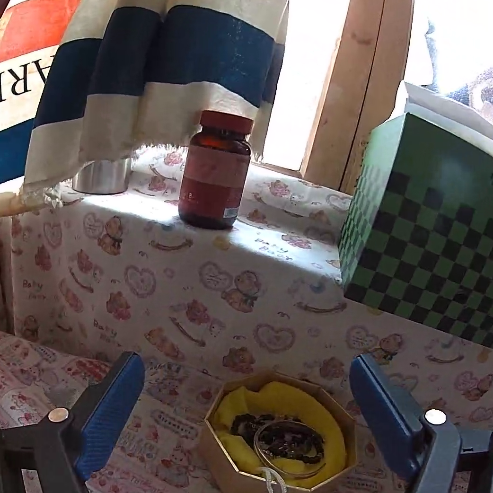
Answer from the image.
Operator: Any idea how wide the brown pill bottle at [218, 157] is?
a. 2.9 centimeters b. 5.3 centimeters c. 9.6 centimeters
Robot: b
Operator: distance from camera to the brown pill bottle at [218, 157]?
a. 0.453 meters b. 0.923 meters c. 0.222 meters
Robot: c
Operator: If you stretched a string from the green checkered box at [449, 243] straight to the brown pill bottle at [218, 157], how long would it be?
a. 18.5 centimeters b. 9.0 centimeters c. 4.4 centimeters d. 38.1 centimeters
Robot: a
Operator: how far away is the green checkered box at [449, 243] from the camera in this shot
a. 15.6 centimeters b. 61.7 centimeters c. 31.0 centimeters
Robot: a
